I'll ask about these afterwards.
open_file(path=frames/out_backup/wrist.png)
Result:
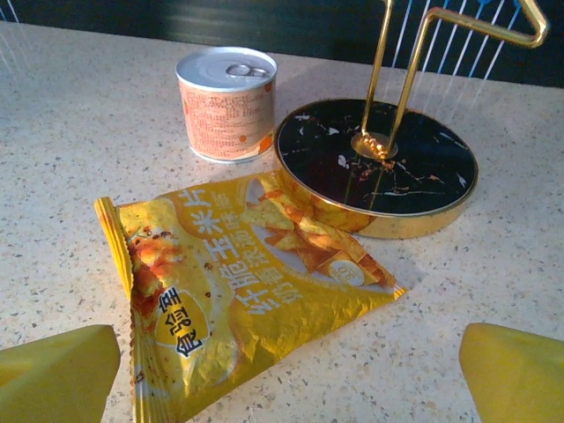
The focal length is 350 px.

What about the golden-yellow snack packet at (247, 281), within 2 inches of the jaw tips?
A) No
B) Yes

A)

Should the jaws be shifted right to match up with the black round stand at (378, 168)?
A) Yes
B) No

A)

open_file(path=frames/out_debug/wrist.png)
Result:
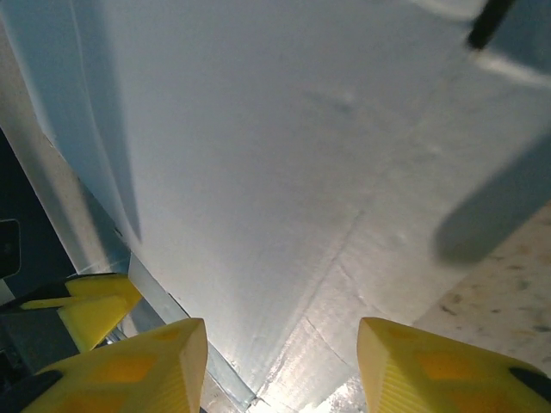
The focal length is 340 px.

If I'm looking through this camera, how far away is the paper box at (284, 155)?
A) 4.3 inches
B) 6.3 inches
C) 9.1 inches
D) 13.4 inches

A)

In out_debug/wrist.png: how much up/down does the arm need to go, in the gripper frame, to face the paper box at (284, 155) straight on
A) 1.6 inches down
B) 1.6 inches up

B)

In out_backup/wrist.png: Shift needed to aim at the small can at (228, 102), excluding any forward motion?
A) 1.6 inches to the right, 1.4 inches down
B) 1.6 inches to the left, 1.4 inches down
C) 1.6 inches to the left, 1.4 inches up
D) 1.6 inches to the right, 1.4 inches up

C)

